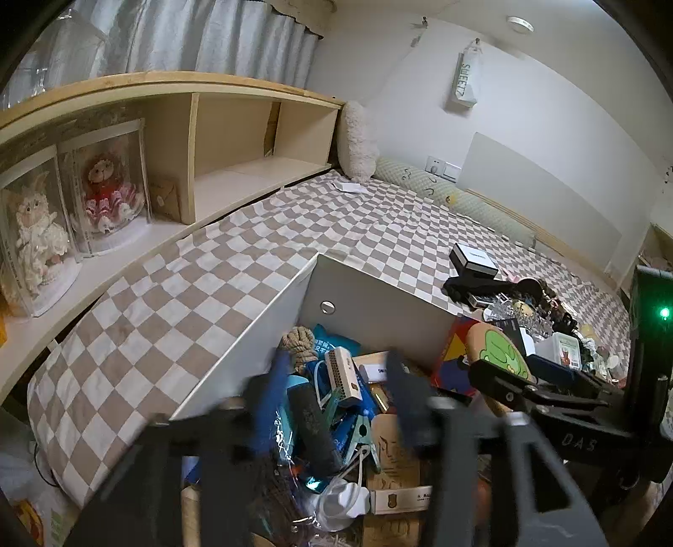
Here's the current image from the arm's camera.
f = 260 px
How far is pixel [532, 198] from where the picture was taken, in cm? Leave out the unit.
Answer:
97.4
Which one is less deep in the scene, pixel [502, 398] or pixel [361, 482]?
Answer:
pixel [502, 398]
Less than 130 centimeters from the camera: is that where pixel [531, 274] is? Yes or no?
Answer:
yes
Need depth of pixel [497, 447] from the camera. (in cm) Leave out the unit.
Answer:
5.7
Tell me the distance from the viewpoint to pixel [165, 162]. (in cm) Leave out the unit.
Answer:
34.4
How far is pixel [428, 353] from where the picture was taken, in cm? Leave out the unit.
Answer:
30.9
